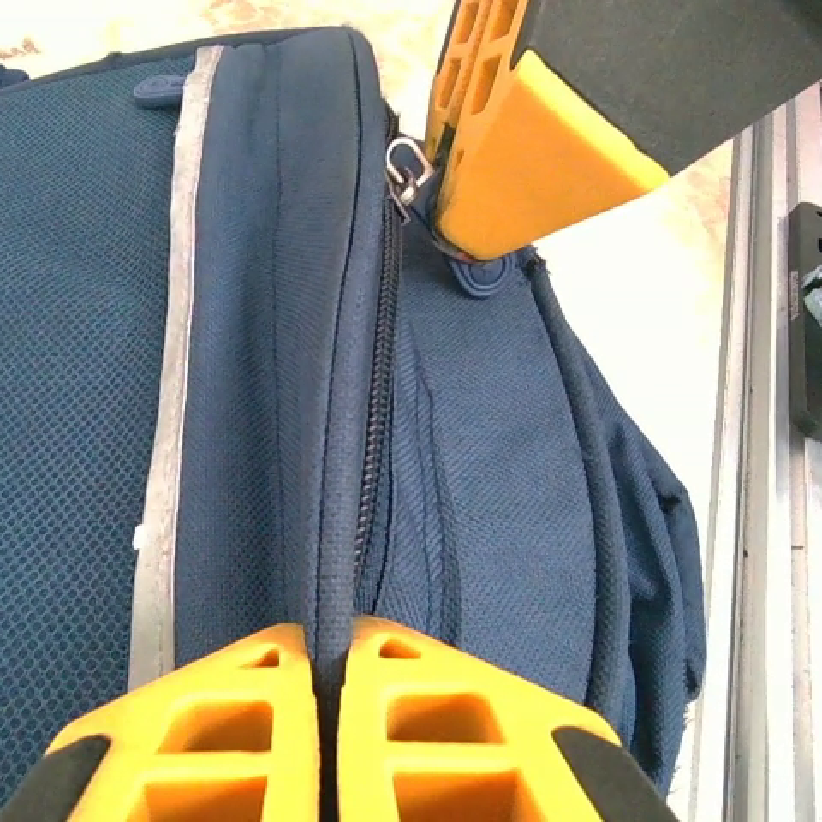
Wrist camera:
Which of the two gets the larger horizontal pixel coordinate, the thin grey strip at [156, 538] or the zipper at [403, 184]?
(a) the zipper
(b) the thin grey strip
(a) the zipper
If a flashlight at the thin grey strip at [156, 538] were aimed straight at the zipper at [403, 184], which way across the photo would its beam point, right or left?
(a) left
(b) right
(b) right
